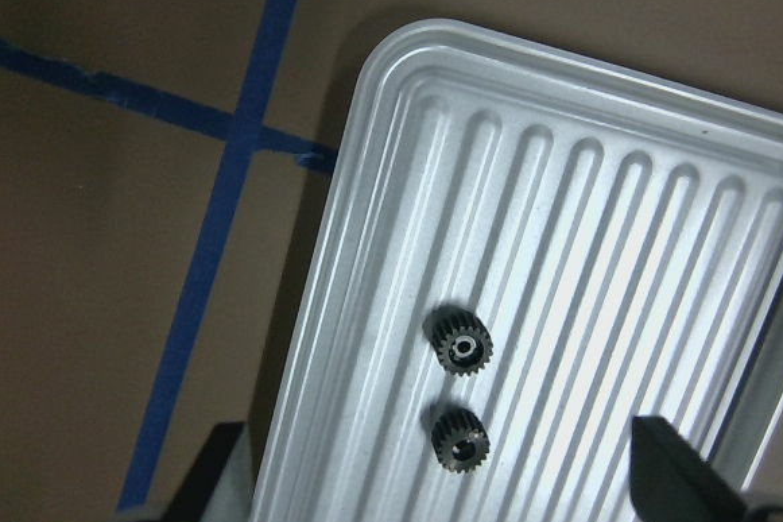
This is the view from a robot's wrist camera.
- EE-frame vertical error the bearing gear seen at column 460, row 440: down by 4.1 cm
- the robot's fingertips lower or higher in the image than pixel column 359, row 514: higher
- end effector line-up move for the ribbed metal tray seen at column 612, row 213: right by 7.3 cm, up by 4.6 cm
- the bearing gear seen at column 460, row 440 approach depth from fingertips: 7.7 cm
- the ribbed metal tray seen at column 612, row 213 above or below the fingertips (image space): above
